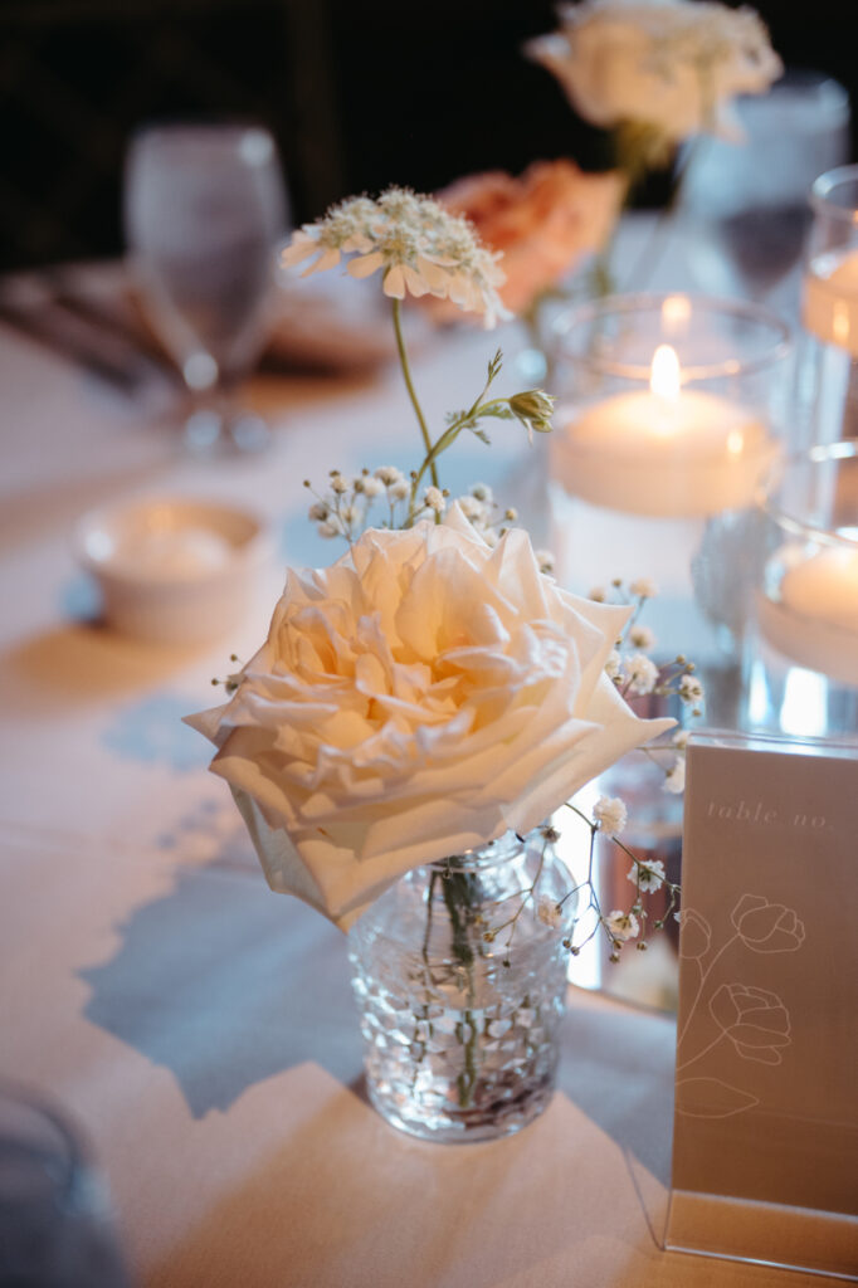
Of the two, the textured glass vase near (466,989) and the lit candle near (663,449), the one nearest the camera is the textured glass vase.
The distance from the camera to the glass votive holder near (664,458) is 27 inches.
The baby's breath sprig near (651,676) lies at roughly 20 inches from the camera.
